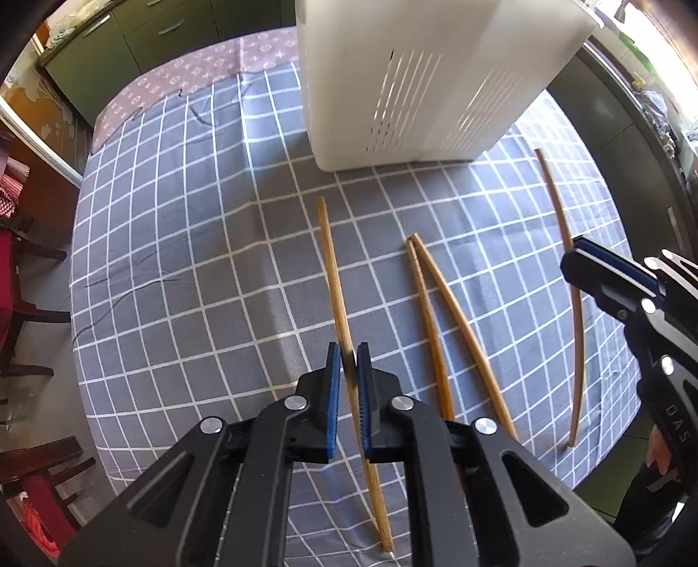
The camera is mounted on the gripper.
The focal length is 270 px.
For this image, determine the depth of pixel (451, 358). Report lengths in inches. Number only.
6.0
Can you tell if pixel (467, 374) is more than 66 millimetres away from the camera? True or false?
true
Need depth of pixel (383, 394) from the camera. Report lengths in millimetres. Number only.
86
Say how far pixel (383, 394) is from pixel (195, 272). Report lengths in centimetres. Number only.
13.1
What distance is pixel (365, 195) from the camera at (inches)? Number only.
6.5
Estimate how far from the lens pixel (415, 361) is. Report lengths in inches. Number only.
5.9
